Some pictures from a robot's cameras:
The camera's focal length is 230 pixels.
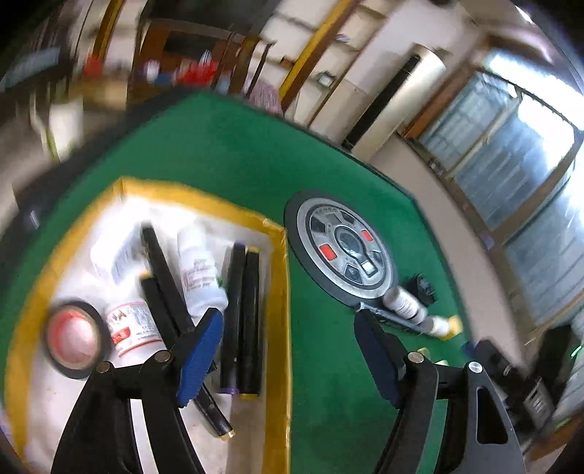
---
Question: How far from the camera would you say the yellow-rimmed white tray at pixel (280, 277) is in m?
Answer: ~0.192 m

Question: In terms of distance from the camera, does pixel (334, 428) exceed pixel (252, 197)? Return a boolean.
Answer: False

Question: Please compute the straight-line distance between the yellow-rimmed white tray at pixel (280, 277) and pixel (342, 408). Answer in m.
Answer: ~0.146 m

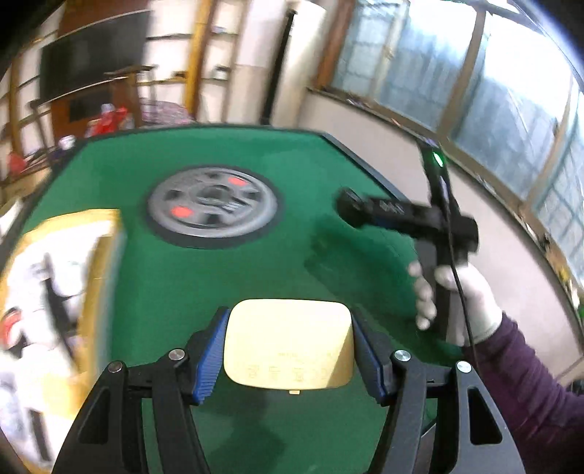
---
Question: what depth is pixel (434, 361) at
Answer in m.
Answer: ~0.212 m

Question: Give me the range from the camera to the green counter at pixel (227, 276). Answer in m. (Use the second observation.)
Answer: ~0.243 m

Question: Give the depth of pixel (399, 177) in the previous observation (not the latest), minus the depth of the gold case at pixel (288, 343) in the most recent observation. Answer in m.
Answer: 1.566 m

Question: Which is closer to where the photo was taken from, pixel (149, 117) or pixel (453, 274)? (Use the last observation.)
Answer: Pixel (453, 274)

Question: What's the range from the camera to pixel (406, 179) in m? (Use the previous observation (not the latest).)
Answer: ~1.592 m

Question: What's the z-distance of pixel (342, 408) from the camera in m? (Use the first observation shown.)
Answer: ~0.177 m

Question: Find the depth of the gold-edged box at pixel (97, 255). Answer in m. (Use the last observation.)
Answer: ~0.165 m

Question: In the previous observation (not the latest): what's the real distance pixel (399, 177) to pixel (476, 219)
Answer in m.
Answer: ~0.792 m

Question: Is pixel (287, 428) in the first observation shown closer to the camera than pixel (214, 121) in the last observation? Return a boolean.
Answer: True

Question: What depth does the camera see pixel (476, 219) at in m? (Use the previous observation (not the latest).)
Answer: ~1.046 m

